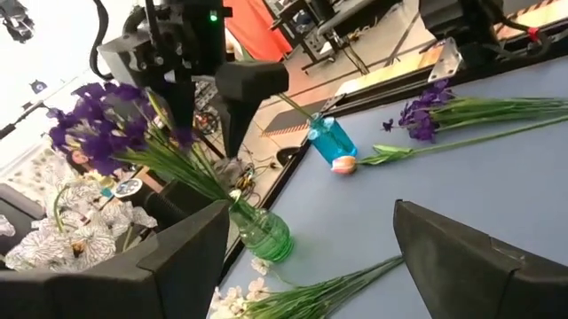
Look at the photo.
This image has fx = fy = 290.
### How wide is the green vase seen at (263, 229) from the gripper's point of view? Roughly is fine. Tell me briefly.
About 7 cm, judging by the image.

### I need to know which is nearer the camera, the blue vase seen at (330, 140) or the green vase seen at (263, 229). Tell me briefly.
Going with the green vase.

